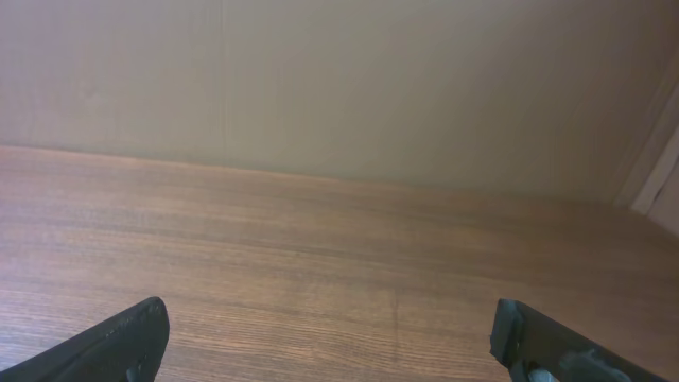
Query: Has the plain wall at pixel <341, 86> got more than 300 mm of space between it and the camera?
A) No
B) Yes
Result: B
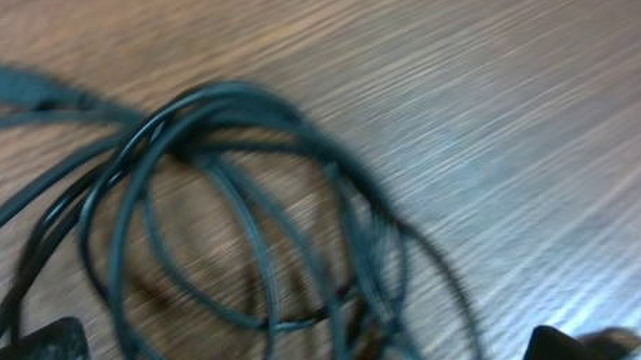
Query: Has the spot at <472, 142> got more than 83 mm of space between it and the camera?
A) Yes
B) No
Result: A
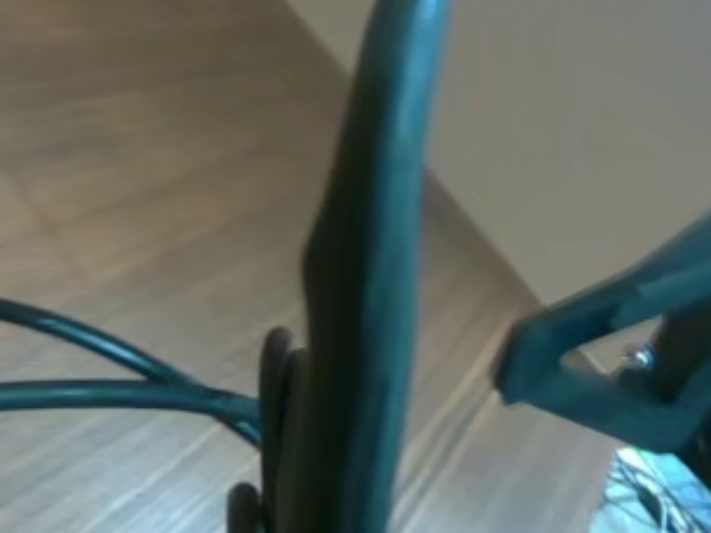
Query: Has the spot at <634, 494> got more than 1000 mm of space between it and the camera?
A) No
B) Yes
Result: B
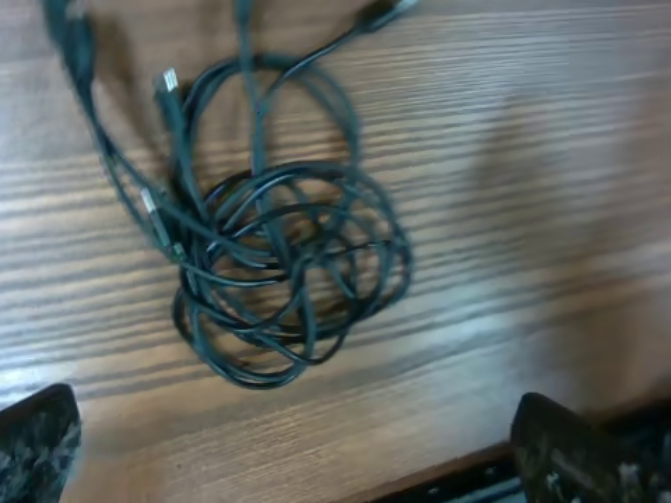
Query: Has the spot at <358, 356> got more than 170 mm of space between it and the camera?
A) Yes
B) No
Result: A
